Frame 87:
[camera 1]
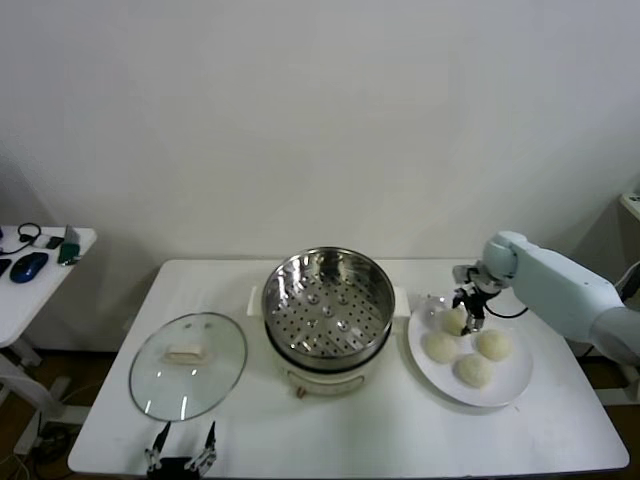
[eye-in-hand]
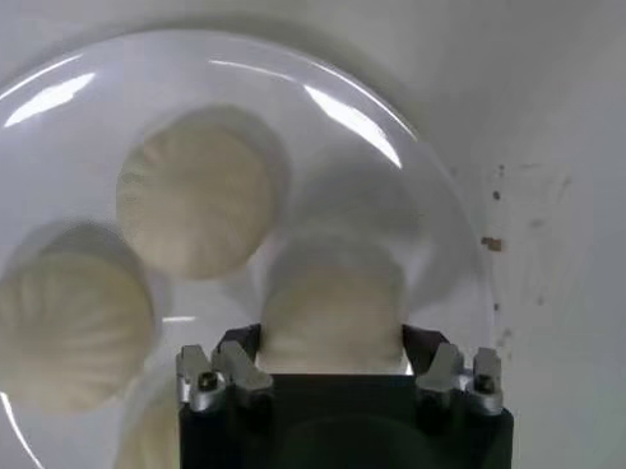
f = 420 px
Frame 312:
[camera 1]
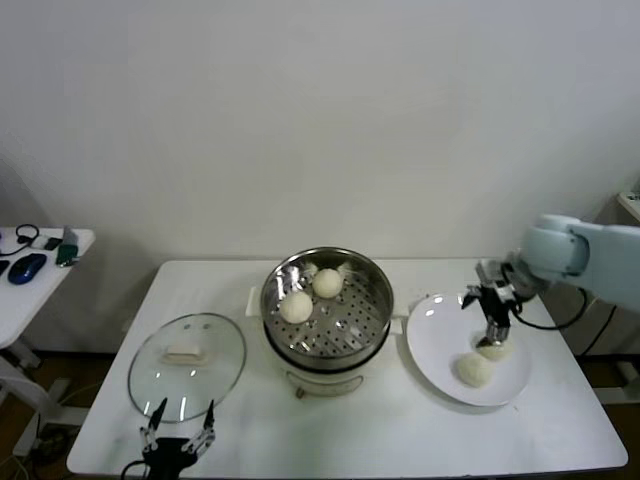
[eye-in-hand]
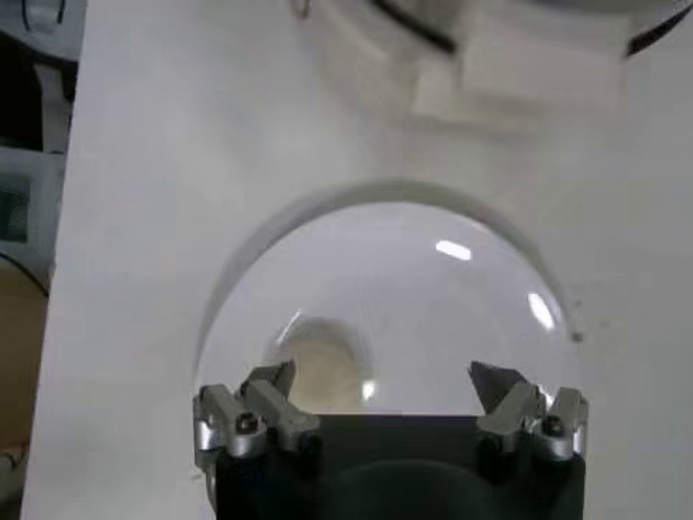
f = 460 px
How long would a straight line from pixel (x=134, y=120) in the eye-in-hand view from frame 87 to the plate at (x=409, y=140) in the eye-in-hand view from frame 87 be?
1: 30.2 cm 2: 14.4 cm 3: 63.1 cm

2

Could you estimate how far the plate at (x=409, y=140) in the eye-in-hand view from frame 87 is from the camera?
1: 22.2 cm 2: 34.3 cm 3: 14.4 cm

1

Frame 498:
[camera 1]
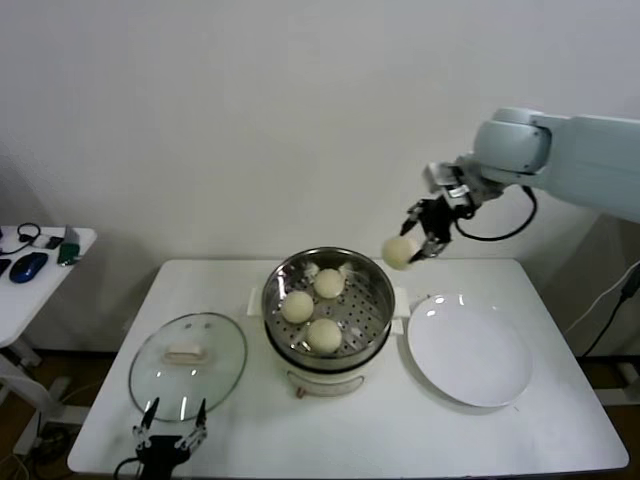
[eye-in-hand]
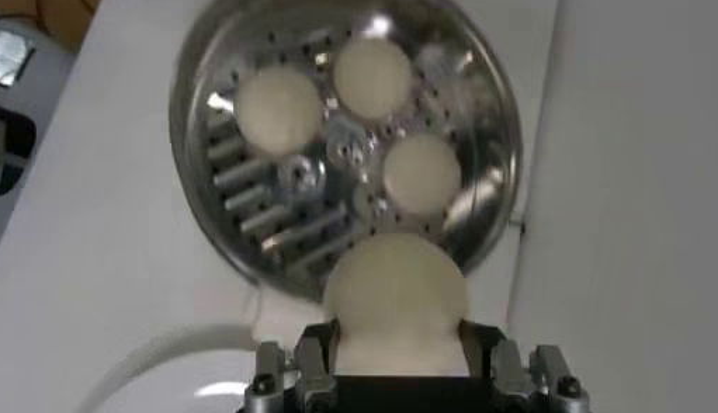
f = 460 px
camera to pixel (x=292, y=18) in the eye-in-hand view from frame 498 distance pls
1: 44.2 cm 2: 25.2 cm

1

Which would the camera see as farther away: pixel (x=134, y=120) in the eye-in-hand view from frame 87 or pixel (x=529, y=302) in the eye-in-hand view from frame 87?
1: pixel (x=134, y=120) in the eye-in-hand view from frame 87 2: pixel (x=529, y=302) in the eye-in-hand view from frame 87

2

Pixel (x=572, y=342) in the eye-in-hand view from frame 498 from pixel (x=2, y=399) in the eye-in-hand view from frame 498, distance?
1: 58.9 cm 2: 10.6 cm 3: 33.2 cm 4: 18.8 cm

1

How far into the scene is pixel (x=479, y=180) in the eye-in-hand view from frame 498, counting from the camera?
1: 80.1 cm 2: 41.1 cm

2

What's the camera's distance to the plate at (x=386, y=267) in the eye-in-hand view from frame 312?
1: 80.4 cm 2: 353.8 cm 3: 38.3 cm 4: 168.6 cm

3

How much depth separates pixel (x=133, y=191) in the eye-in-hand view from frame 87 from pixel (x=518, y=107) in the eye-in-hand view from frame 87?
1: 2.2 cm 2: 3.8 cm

2

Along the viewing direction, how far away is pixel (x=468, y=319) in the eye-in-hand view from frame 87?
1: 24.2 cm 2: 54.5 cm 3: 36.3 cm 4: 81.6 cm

1

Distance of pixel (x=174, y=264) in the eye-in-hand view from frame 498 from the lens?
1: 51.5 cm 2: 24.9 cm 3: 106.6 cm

1

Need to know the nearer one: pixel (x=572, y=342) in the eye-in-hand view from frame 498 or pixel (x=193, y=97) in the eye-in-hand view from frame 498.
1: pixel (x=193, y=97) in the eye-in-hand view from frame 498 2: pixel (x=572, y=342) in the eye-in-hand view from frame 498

1

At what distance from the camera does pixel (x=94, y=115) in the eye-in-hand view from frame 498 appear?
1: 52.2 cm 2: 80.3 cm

1

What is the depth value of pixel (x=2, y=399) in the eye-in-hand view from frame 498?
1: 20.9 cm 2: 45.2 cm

2

